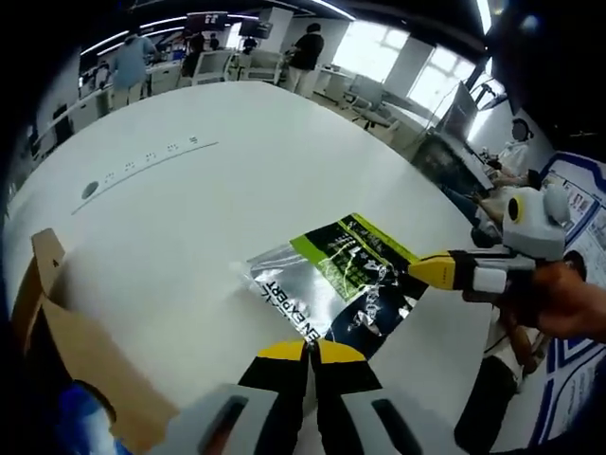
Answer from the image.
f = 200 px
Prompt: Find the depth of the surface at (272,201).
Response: Its depth is about 9.4 inches.

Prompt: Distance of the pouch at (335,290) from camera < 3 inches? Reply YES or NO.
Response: NO.

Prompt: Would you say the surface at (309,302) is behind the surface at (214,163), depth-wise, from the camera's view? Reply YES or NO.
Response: NO.

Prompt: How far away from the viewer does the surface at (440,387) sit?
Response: About 6.1 inches from the camera.

